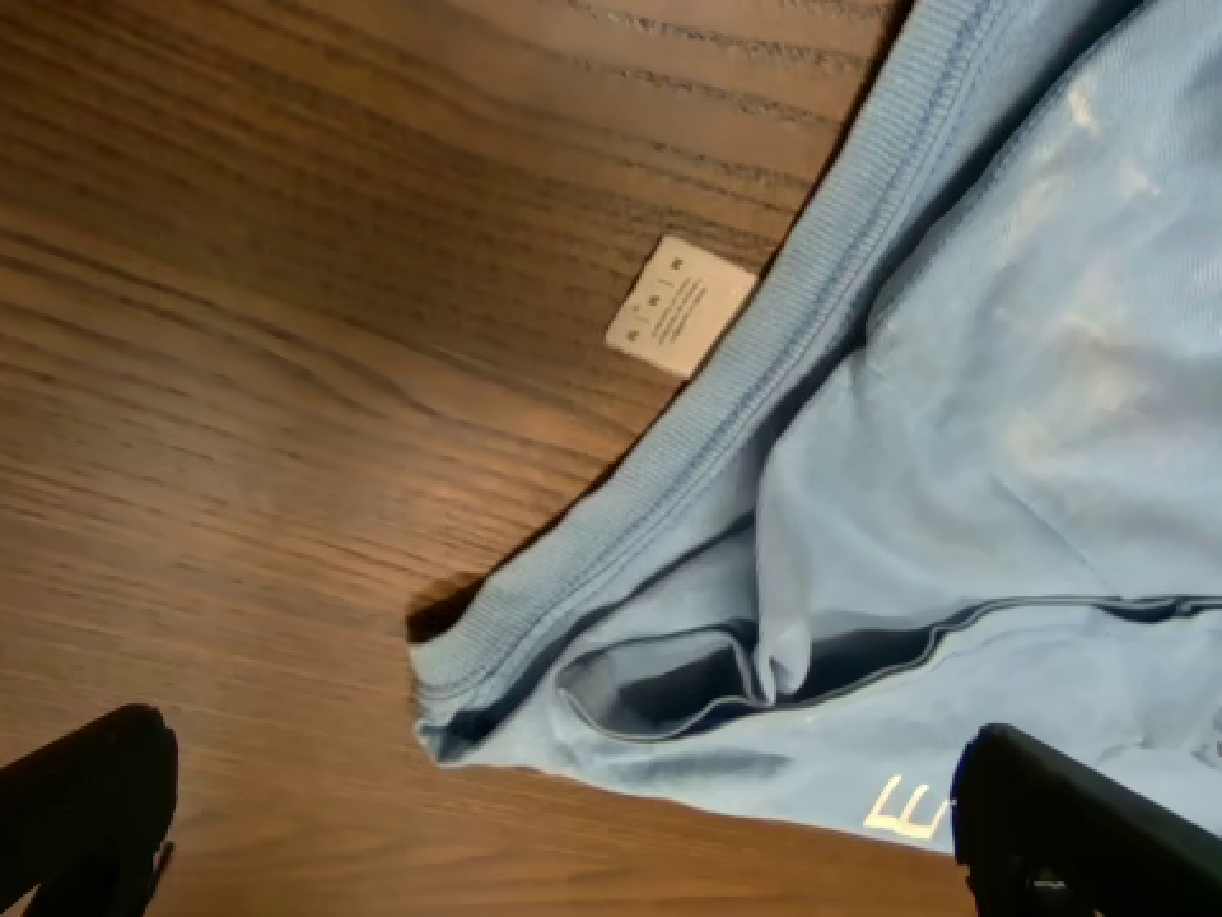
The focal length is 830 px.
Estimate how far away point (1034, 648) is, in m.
0.23
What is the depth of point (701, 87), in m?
0.15
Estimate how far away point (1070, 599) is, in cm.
22.3
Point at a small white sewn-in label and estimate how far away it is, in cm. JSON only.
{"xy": [696, 289], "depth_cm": 17.2}
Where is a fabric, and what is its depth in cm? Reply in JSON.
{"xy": [1022, 419], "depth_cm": 19.0}
